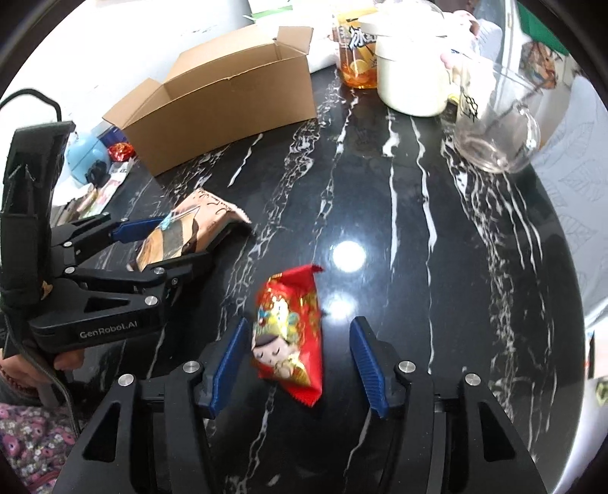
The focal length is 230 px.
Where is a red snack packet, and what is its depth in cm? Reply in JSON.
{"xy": [285, 344], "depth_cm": 9.4}
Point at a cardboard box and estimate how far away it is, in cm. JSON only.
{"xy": [239, 84], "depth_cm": 19.1}
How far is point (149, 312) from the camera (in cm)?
9.9
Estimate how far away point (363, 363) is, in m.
0.09
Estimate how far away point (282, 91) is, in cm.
21.3
